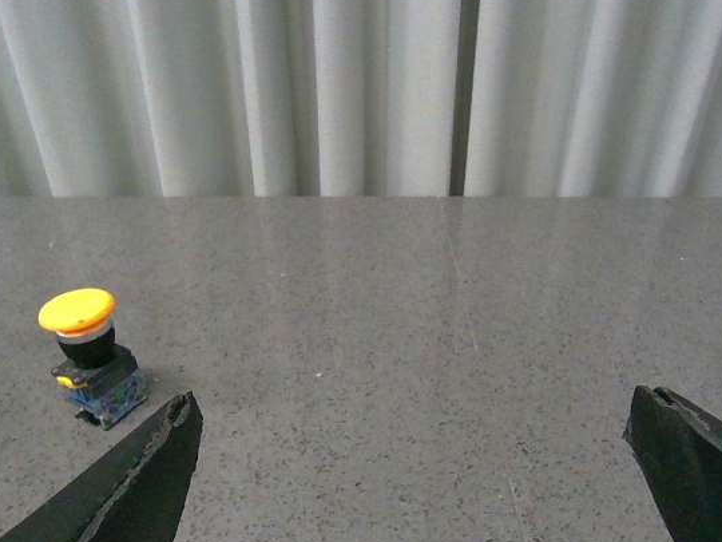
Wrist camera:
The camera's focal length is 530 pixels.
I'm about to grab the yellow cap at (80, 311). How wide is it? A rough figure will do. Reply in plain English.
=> About 37 millimeters, judging by the image.
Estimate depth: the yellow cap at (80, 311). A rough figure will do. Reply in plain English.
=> The depth is 286 millimeters.
